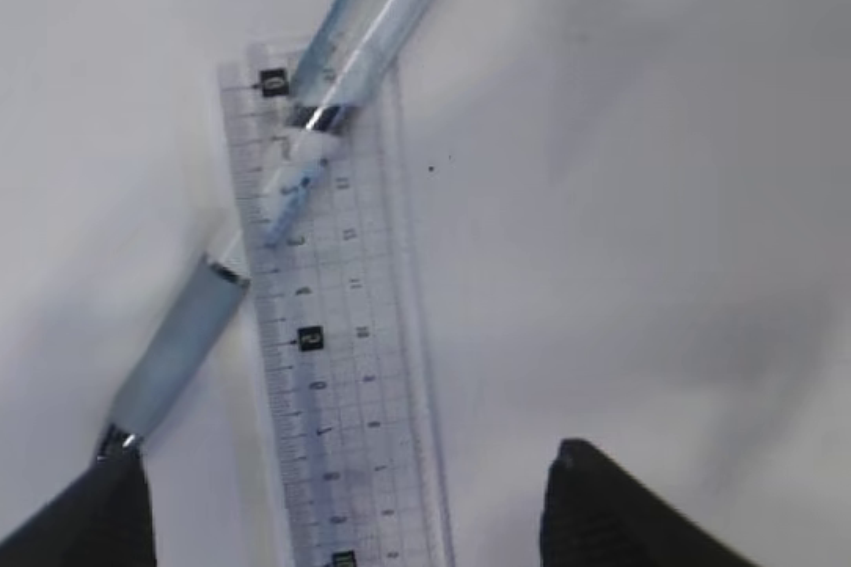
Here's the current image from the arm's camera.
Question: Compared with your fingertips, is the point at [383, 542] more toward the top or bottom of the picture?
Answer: Bottom.

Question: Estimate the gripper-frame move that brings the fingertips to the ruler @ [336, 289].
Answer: Left: 0.1 cm, then up: 1.0 cm, then forward: 4.5 cm.

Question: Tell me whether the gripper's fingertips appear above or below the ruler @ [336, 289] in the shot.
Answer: Below.

